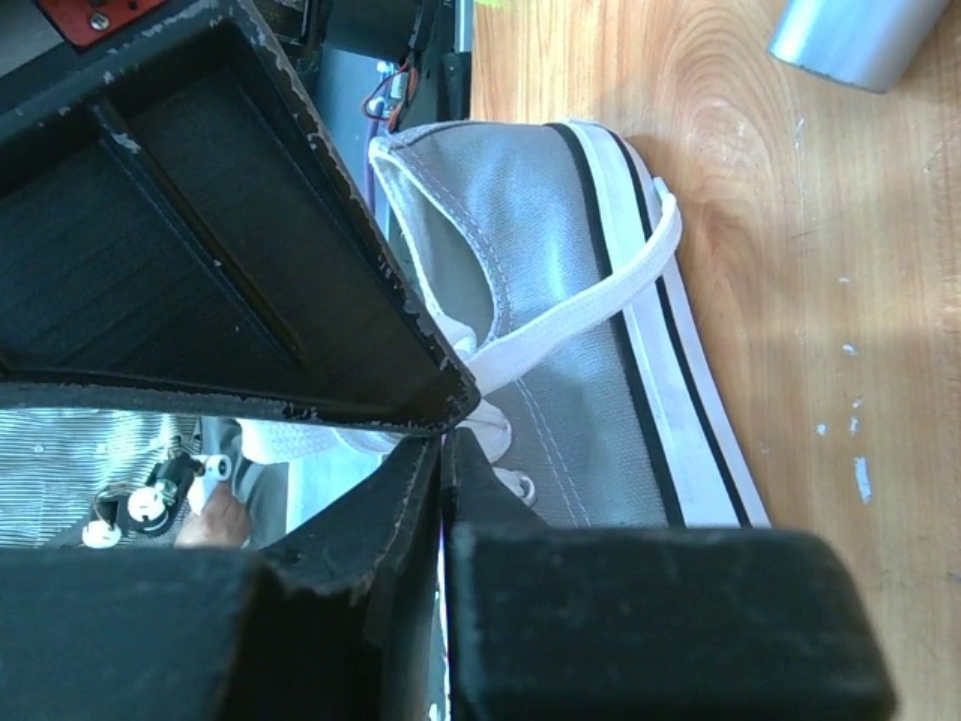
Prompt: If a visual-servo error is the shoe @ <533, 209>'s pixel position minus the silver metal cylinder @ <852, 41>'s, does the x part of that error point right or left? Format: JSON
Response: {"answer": "left"}

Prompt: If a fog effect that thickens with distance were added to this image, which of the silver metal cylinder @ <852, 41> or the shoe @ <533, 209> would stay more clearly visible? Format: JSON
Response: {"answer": "the silver metal cylinder"}

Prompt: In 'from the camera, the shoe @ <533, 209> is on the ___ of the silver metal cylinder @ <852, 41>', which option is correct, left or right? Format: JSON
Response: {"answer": "left"}

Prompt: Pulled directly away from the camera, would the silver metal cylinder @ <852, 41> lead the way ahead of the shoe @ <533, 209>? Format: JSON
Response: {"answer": "no"}

